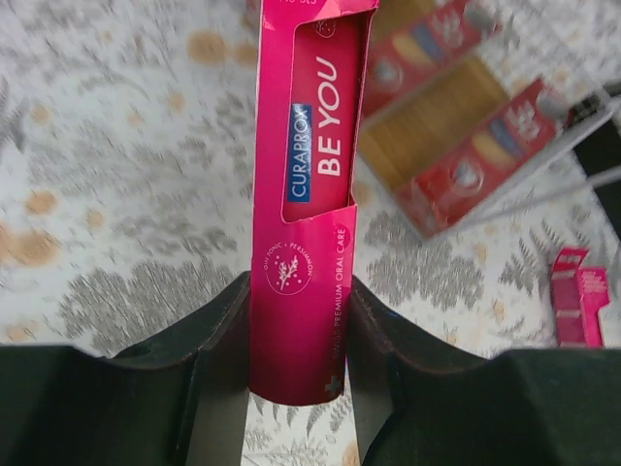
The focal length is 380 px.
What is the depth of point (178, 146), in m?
0.348
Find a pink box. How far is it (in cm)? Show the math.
Pixel: (313, 39)
Opposite edges: (254, 195), (354, 204)
Size in the image = sqrt((354 - 254)^2 + (204 - 195)^2) = 100 px
Actual size: about 3.3 cm
Depth = focal length * actual size / size in the image = 380 * 3.3 / 100 = 12.5 cm
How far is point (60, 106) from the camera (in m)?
0.337
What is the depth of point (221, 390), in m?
0.084
